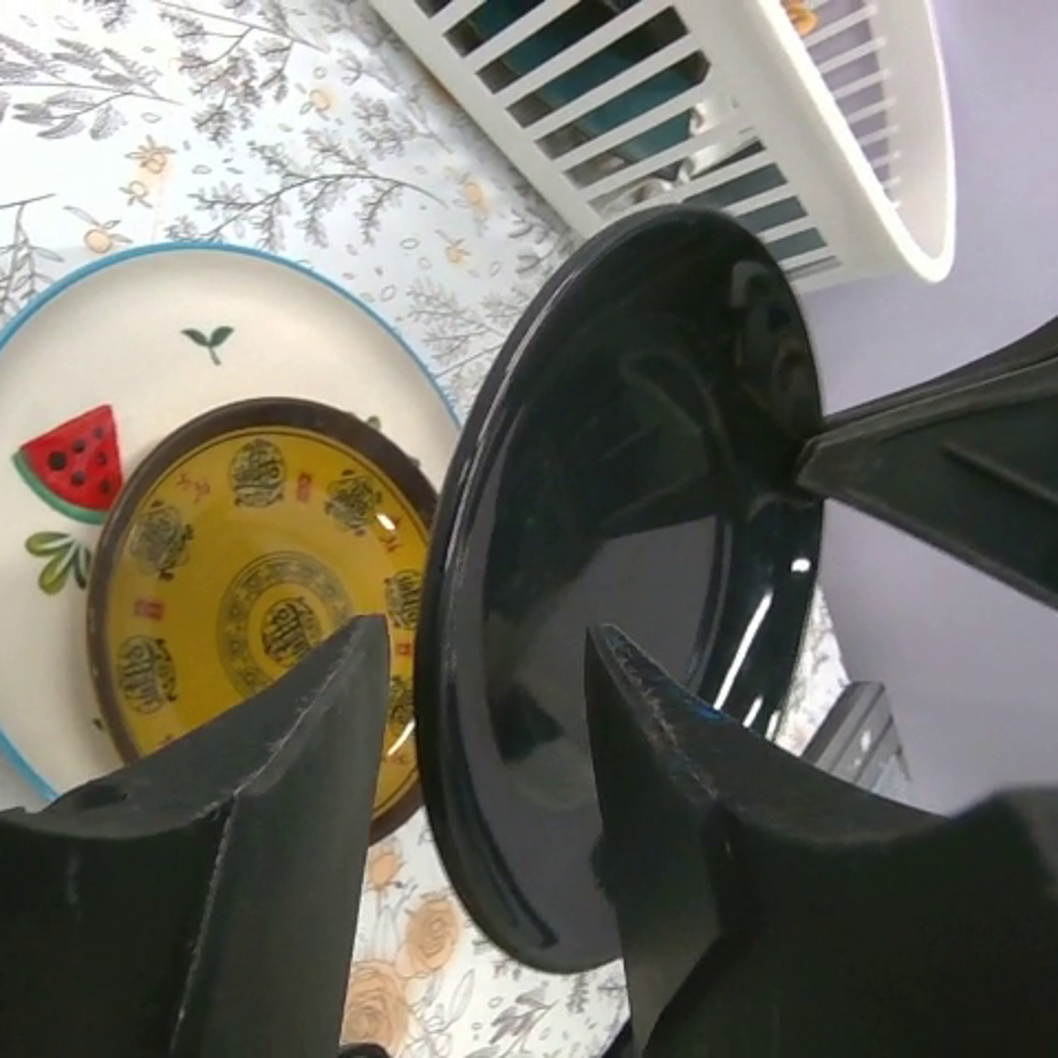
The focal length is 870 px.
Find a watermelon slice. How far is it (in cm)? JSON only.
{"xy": [71, 463], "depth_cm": 25.0}
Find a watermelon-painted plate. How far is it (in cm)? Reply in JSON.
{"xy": [159, 336], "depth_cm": 27.5}
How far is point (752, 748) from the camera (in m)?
0.090
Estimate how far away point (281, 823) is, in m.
0.075
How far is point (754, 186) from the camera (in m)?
0.413
